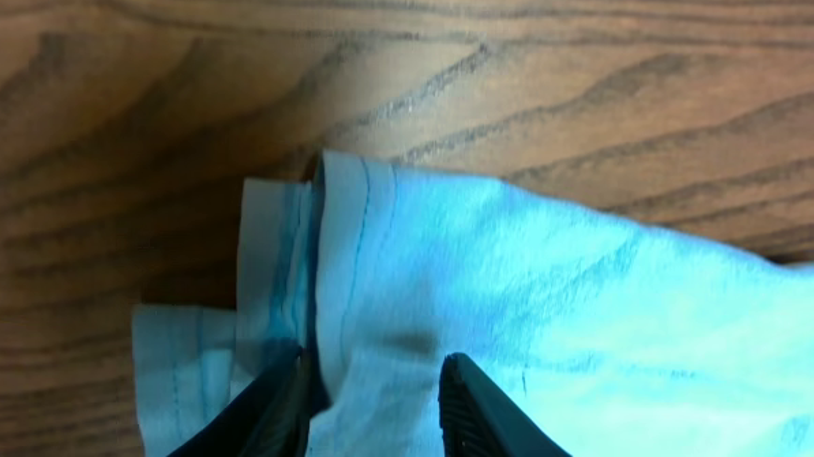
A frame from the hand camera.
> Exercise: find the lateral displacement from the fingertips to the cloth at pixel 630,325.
right by 6.7cm
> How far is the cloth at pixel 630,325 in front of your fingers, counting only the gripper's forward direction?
2.1cm
